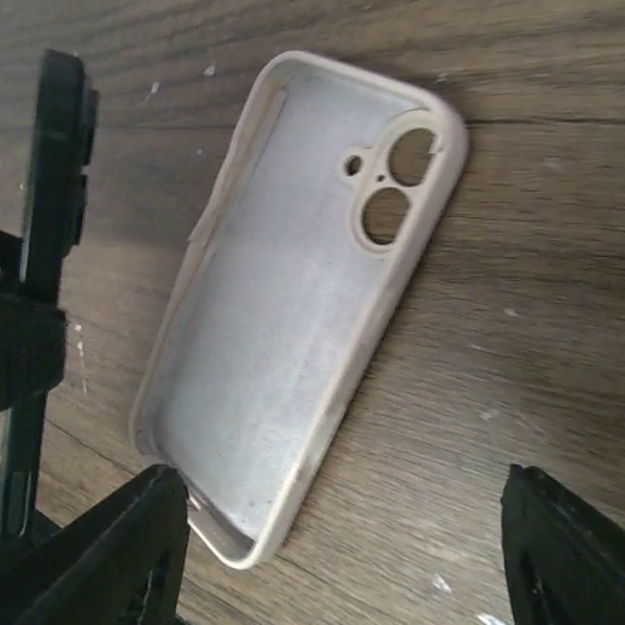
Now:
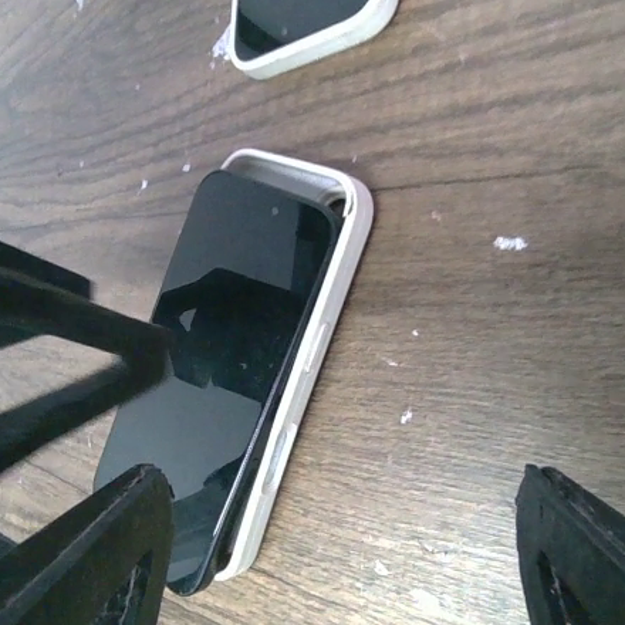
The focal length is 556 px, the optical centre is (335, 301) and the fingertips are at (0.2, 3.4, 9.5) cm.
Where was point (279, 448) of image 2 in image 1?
[321, 431]
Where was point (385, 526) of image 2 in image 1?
[451, 536]
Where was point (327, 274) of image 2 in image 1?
[401, 228]
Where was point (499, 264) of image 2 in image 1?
out of view
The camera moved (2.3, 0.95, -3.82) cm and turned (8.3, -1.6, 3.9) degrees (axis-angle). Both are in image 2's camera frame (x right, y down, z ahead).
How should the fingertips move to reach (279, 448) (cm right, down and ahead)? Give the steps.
In image 1: (321, 431)
Lens distortion: small
Without the rotation = (321, 431) rotated by (-8.3, 1.6, -3.9) degrees = (348, 520)
Shift in y = 520 - 448 = 72 px
Pixels from centre = 520 - 301 = 219 px
Depth = (focal length * move down - pixels from centre * move ahead) / shift = (556 * 0.95 - 219 * (-3.82)) / 72 = (528.2 - (-836.58)) / 72 = 1364.78 / 72 = 19.0 cm
Right of the camera = (x - centre x) * depth / focal length = (279 - 335) * 19.0 / 556 = -1.9 cm
Down from the camera = (y - centre y) * depth / focal length = (448 - 301) * 19.0 / 556 = 5.0 cm
Offset = (right, down, depth) - fingertips = (-1.9, 5.0, 19.0) - (0.2, 3.4, 9.5) = (-2.1, 1.6, 9.5) cm
Is that point where the fingertips would close? no
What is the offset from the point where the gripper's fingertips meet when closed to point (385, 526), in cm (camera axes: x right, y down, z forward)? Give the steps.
In image 1: (451, 536)
Lens distortion: small
Without the rotation = (451, 536) rotated by (-8.3, 1.6, -3.9) degrees = (497, 630)
Shift in x = 497 - 385 = 112 px
Pixels from centre = 497 - 335 = 162 px
Depth = (focal length * move right - pixels from centre * move ahead) / shift = (556 * 2.3 - 162 * (-3.82)) / 112 = (1278.8 - (-618.84)) / 112 = 1897.64 / 112 = 16.9 cm
Right of the camera = (x - centre x) * depth / focal length = (385 - 335) * 16.9 / 556 = 1.5 cm
Down from the camera = (y - centre y) * depth / focal length = (526 - 301) * 16.9 / 556 = 6.8 cm
Offset = (right, down, depth) - fingertips = (1.5, 6.8, 16.9) - (0.2, 3.4, 9.5) = (1.3, 3.4, 7.4) cm
Is that point where the fingertips would close? no
